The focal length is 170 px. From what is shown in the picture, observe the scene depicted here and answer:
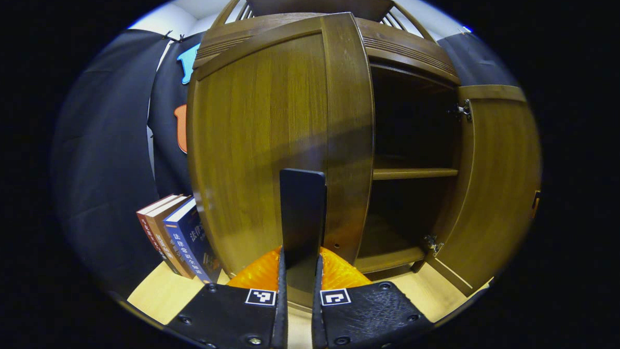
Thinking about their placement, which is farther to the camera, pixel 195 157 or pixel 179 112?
pixel 179 112

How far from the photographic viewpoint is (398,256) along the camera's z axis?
34.3cm

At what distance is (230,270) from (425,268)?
0.561 meters

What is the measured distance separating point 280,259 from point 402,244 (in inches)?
17.11

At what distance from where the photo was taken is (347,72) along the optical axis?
0.400ft

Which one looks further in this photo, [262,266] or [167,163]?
[167,163]

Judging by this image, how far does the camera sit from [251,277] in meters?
0.081

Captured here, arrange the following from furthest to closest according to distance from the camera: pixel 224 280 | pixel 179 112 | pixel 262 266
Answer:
pixel 179 112
pixel 224 280
pixel 262 266

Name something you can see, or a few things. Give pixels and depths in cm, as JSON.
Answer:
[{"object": "flat black handle", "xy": [303, 214], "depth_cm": 10.5}]

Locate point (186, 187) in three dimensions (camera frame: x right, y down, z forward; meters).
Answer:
(-0.573, 0.067, 0.615)

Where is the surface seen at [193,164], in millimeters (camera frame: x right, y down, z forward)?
(-174, -17, 203)

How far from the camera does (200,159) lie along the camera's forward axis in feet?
0.655

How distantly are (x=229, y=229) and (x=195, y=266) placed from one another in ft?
0.807

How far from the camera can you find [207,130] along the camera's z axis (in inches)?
7.16

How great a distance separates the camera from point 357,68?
0.119 meters

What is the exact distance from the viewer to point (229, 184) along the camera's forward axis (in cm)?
19.2

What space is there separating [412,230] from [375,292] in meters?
0.487

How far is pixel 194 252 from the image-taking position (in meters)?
0.278
